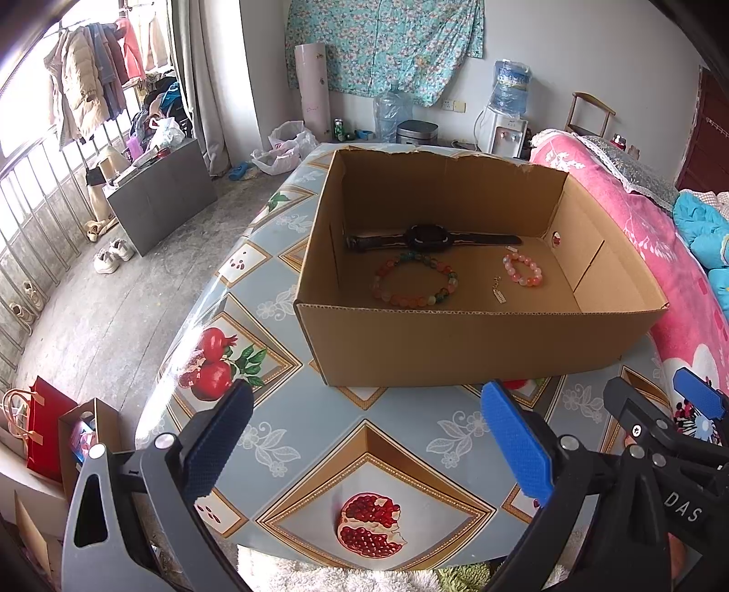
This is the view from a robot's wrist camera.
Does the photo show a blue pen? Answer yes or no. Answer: No.
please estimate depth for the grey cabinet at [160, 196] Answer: 99.1 cm.
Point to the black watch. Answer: [428, 238]
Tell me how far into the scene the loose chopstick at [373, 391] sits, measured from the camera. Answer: I can't tell, because I don't see any loose chopstick.
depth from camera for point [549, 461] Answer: 5.6 cm.
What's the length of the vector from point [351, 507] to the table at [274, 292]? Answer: 22.2 cm.
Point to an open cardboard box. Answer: [474, 346]
